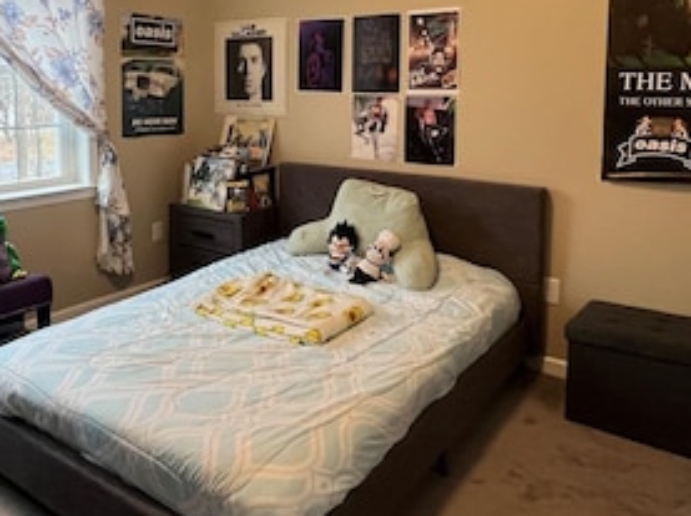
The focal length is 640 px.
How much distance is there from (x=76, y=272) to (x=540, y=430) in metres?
2.43

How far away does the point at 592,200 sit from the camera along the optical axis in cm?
288

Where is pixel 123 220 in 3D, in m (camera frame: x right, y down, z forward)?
(-1.26, -0.23, 3.51)

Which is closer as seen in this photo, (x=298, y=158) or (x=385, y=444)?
(x=385, y=444)

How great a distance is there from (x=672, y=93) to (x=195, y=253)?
257 cm

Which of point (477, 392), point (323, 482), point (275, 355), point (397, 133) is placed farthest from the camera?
point (397, 133)

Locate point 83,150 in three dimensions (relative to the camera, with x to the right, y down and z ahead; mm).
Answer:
(-1486, -617, 3434)

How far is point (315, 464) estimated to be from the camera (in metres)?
1.68

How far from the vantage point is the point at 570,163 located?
2.89 m

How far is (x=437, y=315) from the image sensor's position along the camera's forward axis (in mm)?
2579

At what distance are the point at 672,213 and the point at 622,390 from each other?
0.74 meters

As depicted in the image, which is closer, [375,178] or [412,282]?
[412,282]

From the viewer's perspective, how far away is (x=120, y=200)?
346 cm

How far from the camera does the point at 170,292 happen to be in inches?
105

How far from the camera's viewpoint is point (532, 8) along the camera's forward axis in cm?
280

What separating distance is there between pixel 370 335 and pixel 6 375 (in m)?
1.20

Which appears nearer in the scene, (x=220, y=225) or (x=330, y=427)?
(x=330, y=427)

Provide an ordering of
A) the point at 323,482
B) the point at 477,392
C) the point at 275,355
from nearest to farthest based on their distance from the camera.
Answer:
the point at 323,482 → the point at 275,355 → the point at 477,392

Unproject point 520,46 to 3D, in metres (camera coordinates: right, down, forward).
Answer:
(0.79, -0.99, 2.87)

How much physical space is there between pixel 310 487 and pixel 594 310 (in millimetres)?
1633

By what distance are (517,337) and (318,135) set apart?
1.50 meters

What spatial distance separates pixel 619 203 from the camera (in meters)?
2.82

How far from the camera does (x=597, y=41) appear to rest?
106 inches
